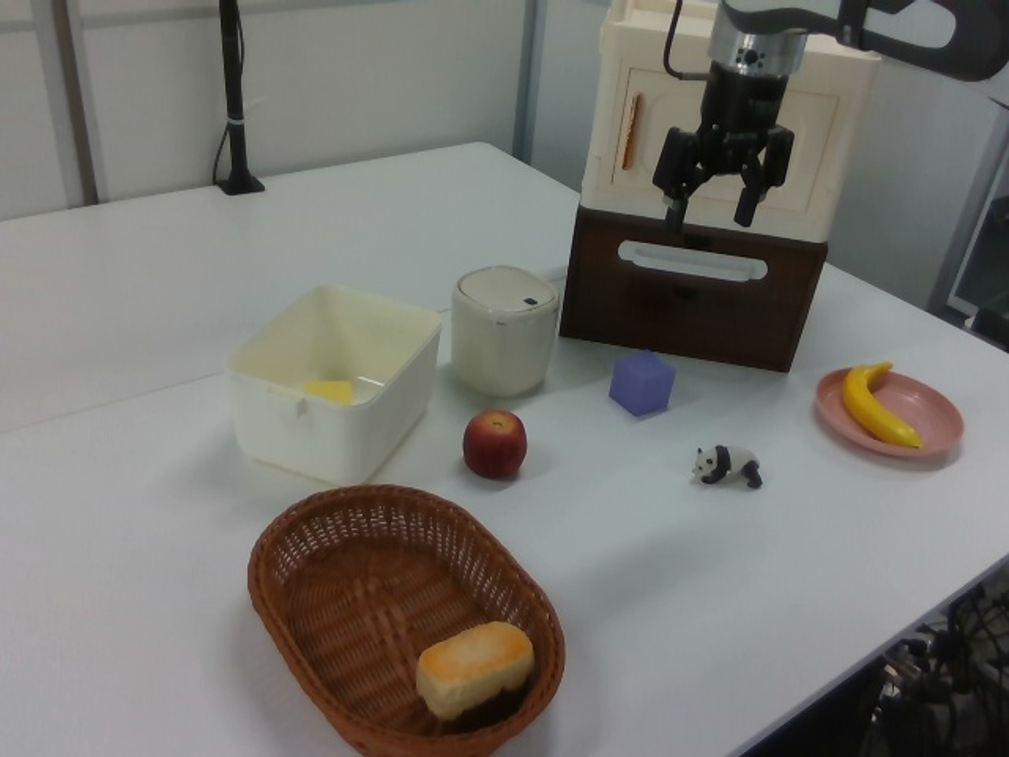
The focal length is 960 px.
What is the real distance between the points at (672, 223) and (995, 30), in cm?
39.1
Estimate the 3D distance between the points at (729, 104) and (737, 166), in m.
0.08
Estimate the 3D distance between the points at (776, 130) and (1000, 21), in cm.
37.0
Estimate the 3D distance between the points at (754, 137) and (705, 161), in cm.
5.6
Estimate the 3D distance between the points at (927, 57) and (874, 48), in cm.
4.1
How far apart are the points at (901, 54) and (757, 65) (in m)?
0.22
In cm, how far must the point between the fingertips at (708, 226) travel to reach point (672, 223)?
5.6
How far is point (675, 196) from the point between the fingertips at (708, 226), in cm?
7.1
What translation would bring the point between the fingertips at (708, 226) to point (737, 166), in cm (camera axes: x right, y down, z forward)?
1.9, -5.3, -4.3
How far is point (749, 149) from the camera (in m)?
0.95
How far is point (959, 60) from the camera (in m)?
0.64
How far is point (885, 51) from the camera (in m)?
0.68
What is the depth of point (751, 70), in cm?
89.5
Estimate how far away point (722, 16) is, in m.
0.88
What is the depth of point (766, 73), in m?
0.90
